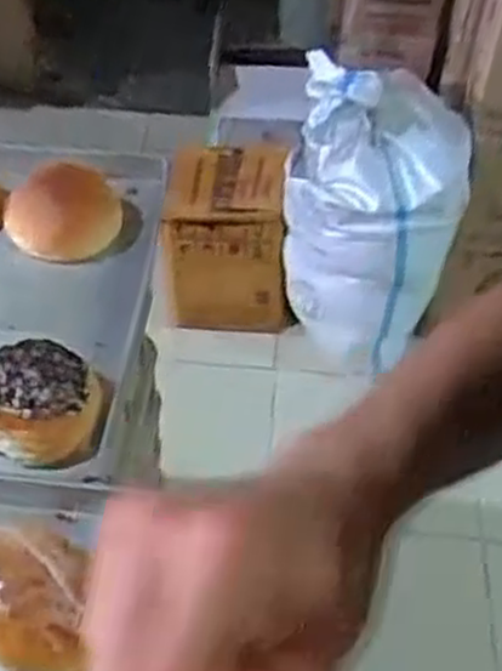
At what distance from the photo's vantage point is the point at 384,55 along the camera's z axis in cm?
212.8

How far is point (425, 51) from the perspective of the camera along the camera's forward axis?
216.7 cm

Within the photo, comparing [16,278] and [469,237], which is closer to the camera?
[16,278]

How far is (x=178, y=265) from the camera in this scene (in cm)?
201.5

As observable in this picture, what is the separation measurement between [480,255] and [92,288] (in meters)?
1.159

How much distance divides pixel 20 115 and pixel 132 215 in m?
1.827

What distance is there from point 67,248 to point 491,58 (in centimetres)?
99.5

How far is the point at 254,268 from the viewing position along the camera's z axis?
2.043 meters

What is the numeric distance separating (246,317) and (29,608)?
1518 millimetres

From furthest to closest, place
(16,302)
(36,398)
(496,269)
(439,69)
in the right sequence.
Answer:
(439,69)
(496,269)
(16,302)
(36,398)

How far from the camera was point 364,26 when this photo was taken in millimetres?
1997

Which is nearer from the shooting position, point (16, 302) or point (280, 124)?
point (16, 302)

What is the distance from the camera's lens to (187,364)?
2018 mm

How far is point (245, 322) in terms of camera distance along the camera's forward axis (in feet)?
6.878

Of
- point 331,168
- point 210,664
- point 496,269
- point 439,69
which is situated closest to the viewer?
point 210,664

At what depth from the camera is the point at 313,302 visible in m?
1.872

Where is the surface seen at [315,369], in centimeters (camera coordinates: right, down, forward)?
(13.8, 7.5, 206.2)

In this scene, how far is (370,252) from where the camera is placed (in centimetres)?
180.6

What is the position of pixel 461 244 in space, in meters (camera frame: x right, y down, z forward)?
(0.406, -0.172, 1.904)

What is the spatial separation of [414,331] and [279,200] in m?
0.370

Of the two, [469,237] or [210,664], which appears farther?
[469,237]

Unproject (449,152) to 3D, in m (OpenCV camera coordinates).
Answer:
(0.356, -0.326, 1.793)

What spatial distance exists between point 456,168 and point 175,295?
0.630 m
